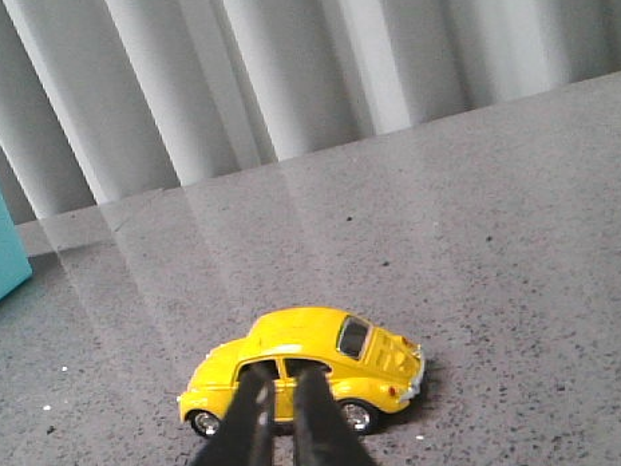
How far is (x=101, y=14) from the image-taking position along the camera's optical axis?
70.6 cm

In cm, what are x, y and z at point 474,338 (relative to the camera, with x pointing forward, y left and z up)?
(29.4, -7.2, -4.6)

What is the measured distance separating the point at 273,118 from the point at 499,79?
8.85 inches

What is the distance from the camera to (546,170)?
441 millimetres

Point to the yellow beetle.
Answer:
(304, 347)

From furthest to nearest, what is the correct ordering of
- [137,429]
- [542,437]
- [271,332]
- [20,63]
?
[20,63]
[137,429]
[271,332]
[542,437]

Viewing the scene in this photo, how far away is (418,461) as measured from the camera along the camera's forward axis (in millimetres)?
236

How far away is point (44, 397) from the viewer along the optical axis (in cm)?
37.2

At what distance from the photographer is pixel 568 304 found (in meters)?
0.296

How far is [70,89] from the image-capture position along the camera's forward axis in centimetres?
71.8

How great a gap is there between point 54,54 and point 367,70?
0.339 meters

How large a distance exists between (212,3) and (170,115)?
0.410 feet

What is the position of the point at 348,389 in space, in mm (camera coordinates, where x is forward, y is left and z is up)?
(251, -14, -60)

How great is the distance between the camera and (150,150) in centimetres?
76.1

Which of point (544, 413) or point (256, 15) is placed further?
point (256, 15)

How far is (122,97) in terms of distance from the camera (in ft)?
2.411

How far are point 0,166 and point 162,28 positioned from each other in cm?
30.6

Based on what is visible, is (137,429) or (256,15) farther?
(256,15)
